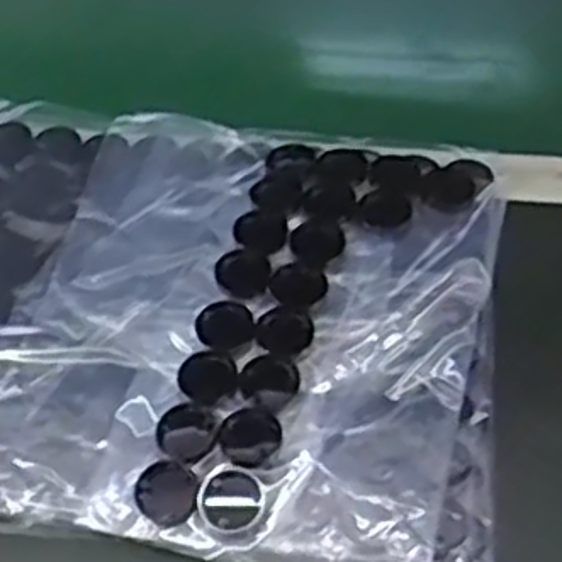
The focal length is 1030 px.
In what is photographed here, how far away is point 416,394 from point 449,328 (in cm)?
4.7

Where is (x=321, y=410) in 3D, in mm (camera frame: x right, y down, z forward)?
(20, 64, 507)

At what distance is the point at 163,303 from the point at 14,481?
4.78 inches

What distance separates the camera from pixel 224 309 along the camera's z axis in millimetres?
537

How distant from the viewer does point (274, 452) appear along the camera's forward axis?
19.43 inches

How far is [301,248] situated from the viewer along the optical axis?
0.56 m

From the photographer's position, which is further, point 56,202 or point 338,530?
point 56,202

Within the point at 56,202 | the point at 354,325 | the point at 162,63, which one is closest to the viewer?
the point at 354,325

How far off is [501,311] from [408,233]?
6.7 cm

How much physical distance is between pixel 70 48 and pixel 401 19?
344 mm

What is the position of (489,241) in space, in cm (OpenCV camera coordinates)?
(11.4, -2.1, 56.8)

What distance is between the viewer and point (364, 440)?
498mm

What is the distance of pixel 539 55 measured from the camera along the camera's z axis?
1050mm

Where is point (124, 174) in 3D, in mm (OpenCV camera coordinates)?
(-93, -63, 615)

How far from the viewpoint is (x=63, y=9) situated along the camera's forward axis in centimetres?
102.7

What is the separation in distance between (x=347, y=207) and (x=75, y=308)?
0.16 m

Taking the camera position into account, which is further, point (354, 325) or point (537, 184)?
point (537, 184)

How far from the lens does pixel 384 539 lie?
0.47 meters

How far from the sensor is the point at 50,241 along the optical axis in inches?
22.85

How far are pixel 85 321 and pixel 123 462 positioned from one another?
3.60 inches

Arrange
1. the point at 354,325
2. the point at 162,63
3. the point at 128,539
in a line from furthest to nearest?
the point at 162,63 > the point at 354,325 > the point at 128,539

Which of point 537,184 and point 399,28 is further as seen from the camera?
point 399,28

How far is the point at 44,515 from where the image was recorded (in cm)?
48.0
